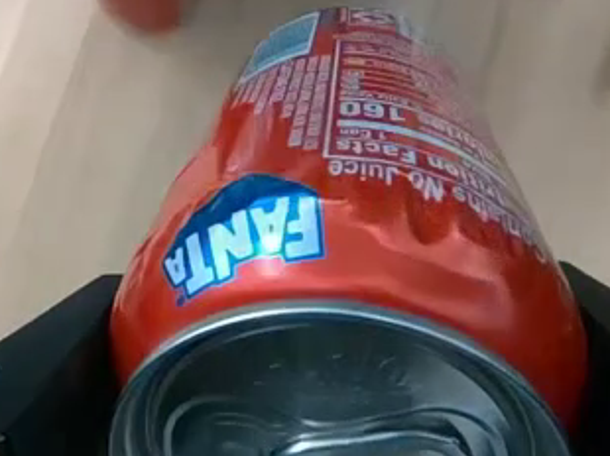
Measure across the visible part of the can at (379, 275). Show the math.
Actual size: about 5.2 cm
Opposite edges: (126, 275), (561, 275)
Size in pixels = 561 - 126 = 435 px
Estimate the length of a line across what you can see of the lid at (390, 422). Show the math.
Actual size: about 4.8 cm
Opposite edges: (115, 422), (555, 422)
Size in pixels = 555 - 115 = 440 px
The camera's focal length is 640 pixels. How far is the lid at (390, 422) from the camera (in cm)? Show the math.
Depth = focal length * actual size / size in pixels = 640 * 4.8 / 440 = 7.0 cm
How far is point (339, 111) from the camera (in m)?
0.09
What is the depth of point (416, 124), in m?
0.08
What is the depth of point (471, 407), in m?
0.07
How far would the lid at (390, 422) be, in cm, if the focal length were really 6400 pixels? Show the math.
Depth = focal length * actual size / size in pixels = 6400 * 4.8 / 440 = 69.8 cm
